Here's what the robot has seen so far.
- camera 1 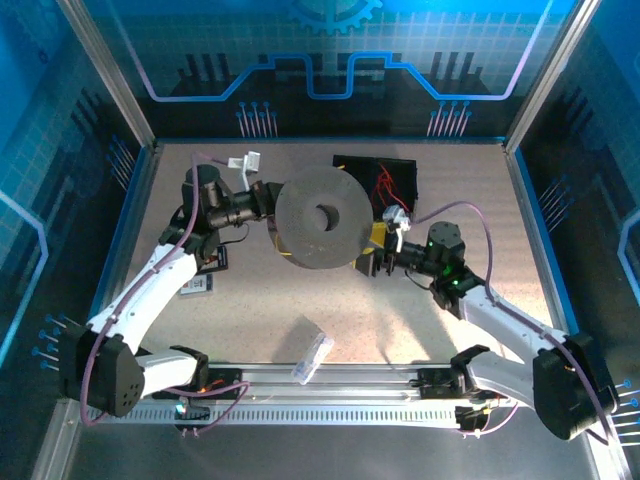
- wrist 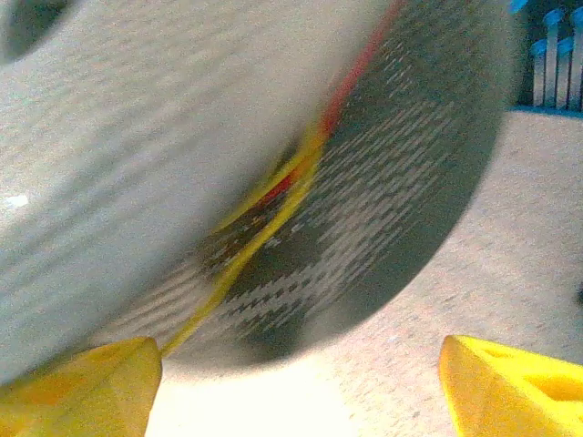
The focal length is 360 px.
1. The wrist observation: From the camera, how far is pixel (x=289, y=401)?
32.3 centimeters.
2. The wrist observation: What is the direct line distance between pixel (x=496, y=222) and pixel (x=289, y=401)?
29.6 centimeters.
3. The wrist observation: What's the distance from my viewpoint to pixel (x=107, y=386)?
7.0 centimeters.
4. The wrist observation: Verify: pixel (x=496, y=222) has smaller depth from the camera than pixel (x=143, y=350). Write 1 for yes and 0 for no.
0
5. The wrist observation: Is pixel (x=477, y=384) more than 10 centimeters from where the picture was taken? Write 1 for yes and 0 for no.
0
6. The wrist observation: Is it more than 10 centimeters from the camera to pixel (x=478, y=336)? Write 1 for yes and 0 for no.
1
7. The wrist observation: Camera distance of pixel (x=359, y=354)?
33.6 centimeters.
